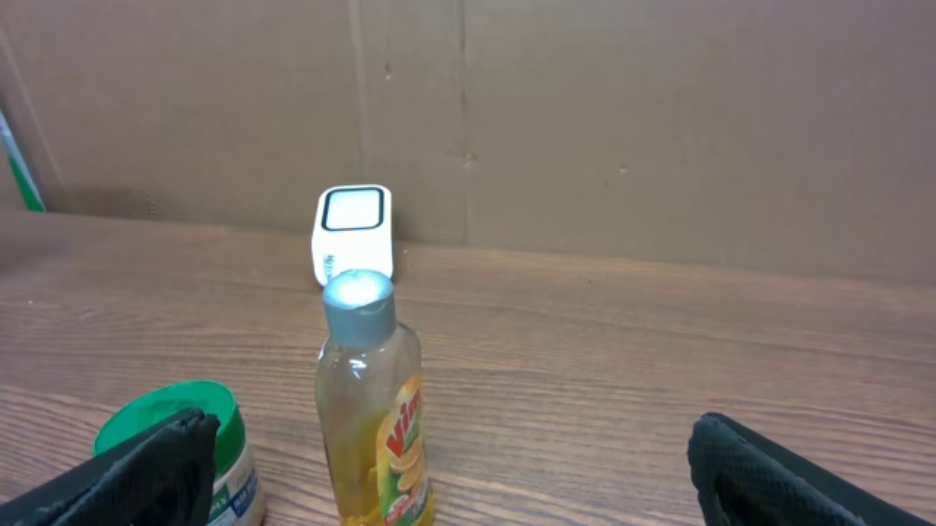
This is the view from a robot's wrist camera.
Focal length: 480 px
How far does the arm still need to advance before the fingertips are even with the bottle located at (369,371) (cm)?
Approx. 9.9 centimetres.

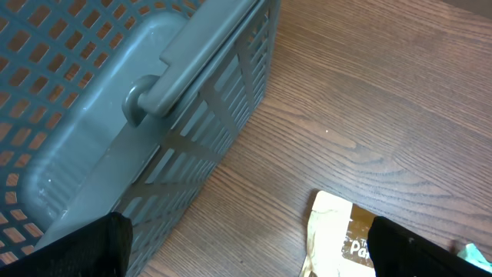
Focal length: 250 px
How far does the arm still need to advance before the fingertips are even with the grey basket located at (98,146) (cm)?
Approx. 25.9 centimetres.

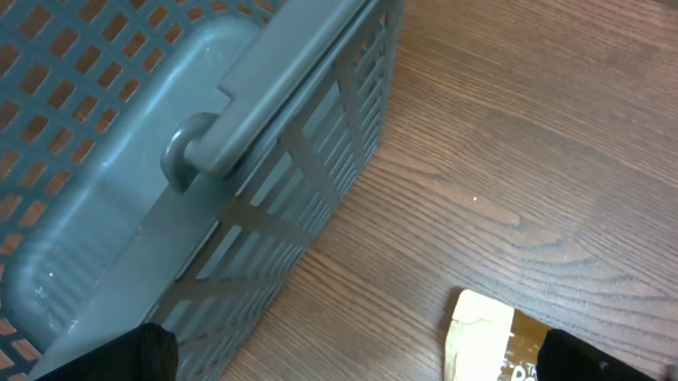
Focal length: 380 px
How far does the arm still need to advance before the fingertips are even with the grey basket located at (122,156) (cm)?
Approx. 30.0 centimetres.

